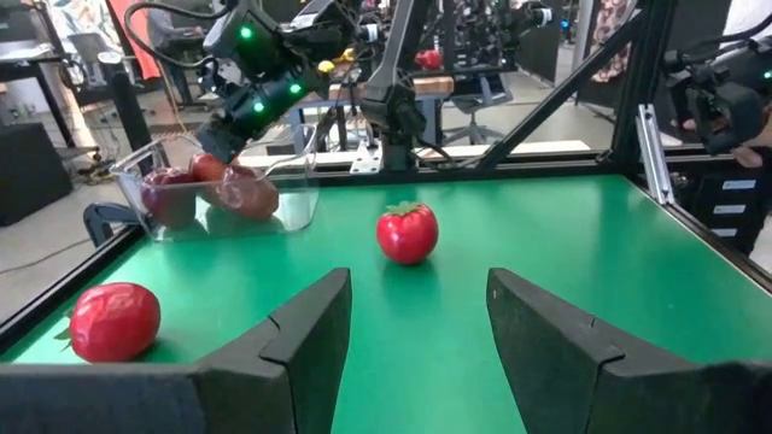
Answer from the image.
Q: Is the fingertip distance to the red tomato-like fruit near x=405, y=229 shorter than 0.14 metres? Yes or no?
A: no
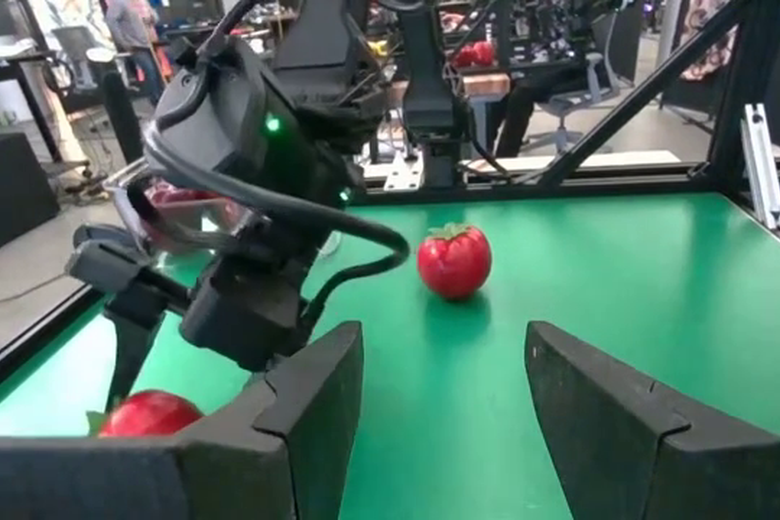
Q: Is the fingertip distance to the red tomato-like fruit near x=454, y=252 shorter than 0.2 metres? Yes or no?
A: no
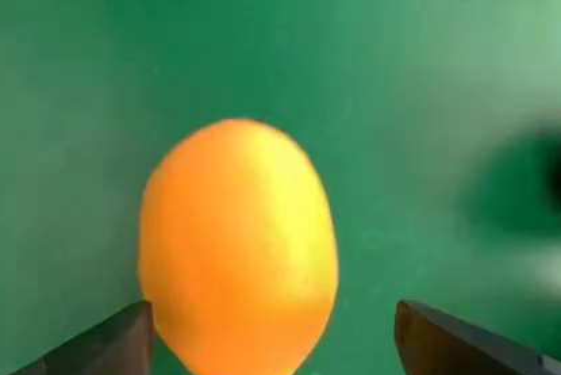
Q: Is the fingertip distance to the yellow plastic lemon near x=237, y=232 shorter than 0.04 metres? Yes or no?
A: yes
